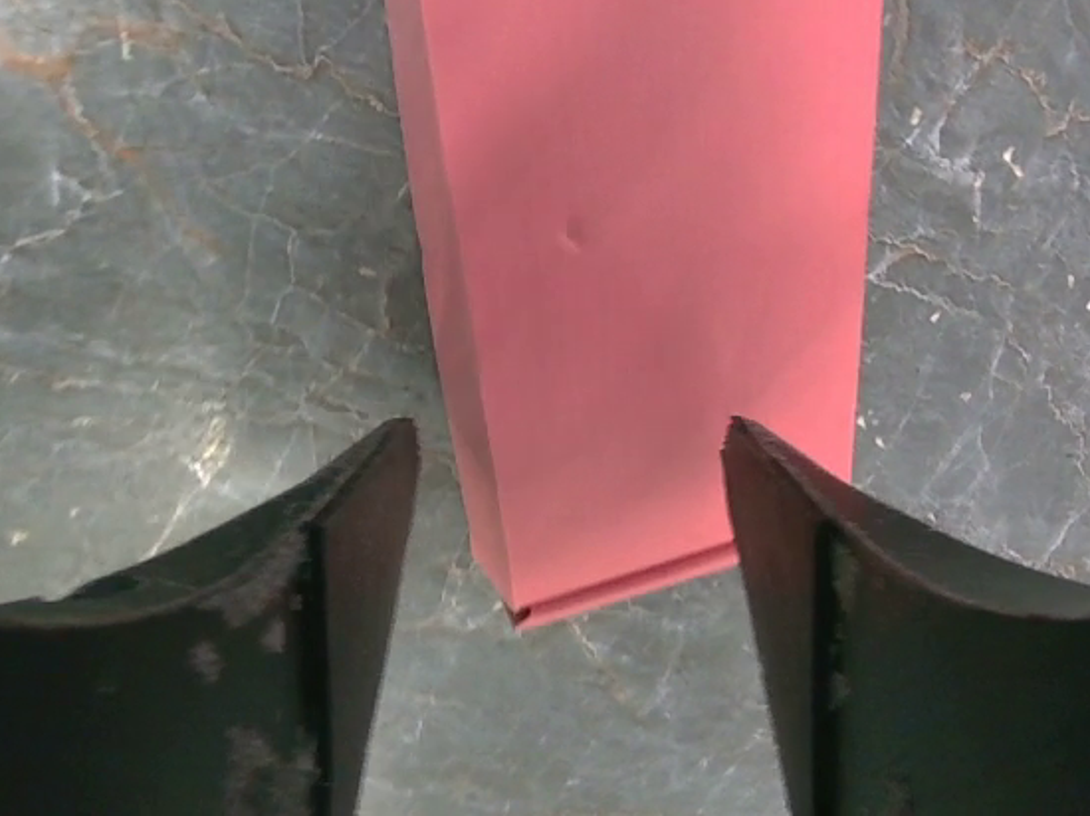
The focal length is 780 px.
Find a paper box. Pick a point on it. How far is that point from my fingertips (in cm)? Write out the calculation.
Where the fingertips would meet: at (567, 436), depth ≈ 14.9 cm
Paper box: at (643, 244), depth ≈ 13.4 cm
Ahead = object depth - fingertip depth = 13.4 - 14.9 = -1.5 cm
Right of the fingertips ≈ 1.3 cm
Down from the fingertips ≈ -3.5 cm
Total distance = √(ahead² + right² + down²) = √((-1.5)² + 1.3² + (-3.5)²) = 4.0 cm
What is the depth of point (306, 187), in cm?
13.9
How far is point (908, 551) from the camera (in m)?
0.08
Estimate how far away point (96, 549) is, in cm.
15.1
